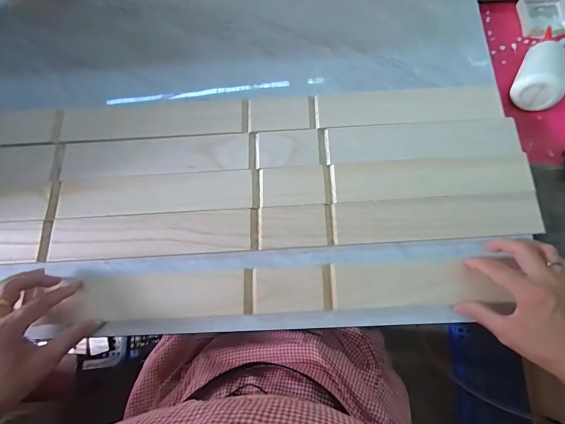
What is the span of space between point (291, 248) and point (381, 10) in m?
0.422

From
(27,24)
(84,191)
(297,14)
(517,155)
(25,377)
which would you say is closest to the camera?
(25,377)

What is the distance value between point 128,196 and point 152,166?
5.2 centimetres

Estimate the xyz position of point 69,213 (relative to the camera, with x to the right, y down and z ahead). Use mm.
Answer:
(-289, 2, 477)

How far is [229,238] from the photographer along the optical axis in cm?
43.6

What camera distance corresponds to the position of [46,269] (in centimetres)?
44.0

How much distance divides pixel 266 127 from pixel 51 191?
0.314 metres

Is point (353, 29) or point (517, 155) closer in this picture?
point (517, 155)

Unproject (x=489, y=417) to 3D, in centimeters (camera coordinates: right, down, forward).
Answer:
(50.3, 49.9, 74.6)

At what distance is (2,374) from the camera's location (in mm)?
361

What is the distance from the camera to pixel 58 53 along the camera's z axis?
585mm

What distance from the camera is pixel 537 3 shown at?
0.513 metres

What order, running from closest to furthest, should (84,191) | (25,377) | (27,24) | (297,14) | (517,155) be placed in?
(25,377) → (517,155) → (84,191) → (297,14) → (27,24)

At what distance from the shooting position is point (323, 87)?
0.491m

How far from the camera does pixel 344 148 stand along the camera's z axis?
0.461 meters

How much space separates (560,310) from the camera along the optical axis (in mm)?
294

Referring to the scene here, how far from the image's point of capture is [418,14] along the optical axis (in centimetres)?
51.1

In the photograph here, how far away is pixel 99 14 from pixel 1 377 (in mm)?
552

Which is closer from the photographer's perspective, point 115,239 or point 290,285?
point 290,285

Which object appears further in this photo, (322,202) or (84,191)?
(84,191)

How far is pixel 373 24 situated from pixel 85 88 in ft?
1.554

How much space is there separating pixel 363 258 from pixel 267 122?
0.791 feet

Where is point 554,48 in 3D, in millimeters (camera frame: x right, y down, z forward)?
(400, -240, 441)
